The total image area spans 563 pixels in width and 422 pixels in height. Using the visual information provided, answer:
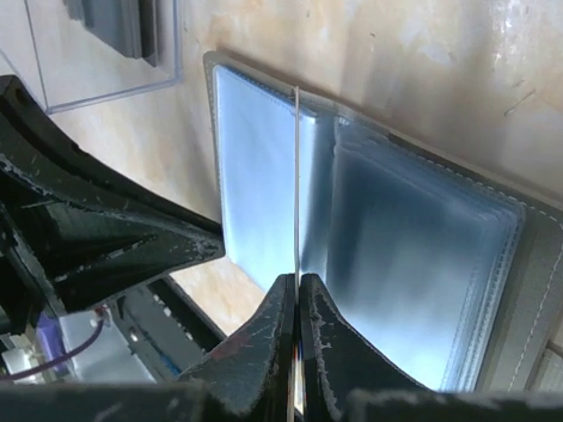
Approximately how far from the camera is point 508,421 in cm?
3.1

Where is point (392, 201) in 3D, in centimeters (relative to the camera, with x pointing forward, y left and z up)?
(14.7, -3.2, 0.3)

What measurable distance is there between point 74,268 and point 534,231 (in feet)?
0.642

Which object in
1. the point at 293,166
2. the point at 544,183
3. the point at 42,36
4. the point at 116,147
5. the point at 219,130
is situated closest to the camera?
the point at 544,183

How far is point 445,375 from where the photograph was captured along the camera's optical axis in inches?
6.03

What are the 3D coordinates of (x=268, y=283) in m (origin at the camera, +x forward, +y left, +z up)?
(0.229, 0.006, -0.032)

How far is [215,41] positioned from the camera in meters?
0.216

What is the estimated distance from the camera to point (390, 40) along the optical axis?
141mm

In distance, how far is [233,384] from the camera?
0.075m

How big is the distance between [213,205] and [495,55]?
0.178m

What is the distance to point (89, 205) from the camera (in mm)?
219

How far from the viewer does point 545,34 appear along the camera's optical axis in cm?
10.6

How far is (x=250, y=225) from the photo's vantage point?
0.722 ft

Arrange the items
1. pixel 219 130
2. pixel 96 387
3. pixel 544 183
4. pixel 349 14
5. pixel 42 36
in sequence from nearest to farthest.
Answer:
pixel 96 387 → pixel 544 183 → pixel 349 14 → pixel 219 130 → pixel 42 36

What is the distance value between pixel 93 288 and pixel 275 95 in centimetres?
13.8

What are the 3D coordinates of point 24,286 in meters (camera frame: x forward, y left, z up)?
(0.233, 0.112, -0.033)

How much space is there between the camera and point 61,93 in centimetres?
44.8

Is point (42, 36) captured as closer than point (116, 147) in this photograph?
No

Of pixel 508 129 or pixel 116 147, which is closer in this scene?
pixel 508 129

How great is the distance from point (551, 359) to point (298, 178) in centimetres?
9.5

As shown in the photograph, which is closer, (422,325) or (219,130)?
(422,325)

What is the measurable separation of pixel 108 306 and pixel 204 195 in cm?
34.4

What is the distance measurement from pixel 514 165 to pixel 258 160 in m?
0.097
